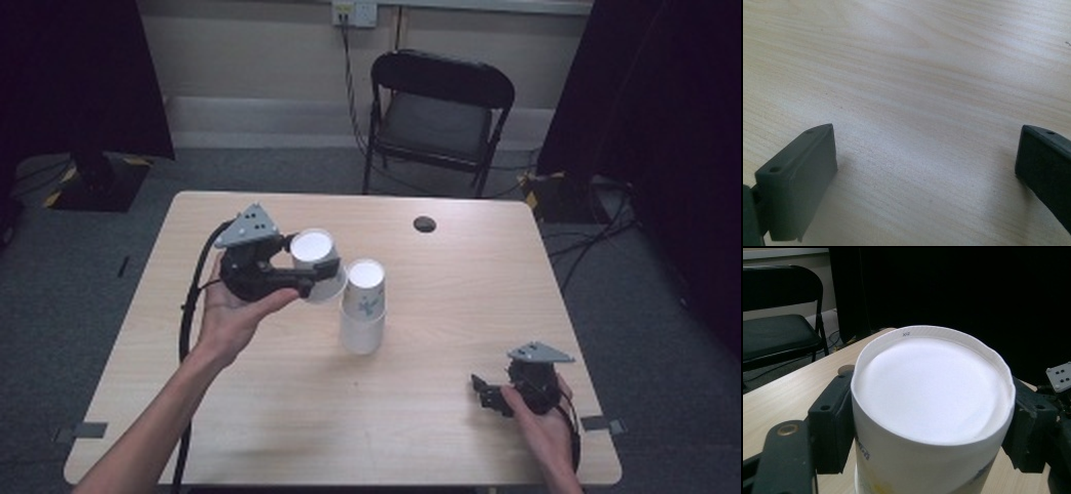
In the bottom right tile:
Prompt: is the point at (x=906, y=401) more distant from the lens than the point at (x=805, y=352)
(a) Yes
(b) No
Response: b

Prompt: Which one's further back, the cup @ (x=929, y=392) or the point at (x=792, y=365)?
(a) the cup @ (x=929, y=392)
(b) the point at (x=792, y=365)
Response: b

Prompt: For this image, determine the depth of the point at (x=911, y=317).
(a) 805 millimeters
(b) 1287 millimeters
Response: b

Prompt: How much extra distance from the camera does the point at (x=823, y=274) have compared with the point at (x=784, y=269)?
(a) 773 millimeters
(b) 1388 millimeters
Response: a

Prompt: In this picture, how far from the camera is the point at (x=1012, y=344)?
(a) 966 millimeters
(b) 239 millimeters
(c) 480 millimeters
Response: a

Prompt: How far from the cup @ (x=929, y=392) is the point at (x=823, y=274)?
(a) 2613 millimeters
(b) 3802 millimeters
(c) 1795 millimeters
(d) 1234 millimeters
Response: c

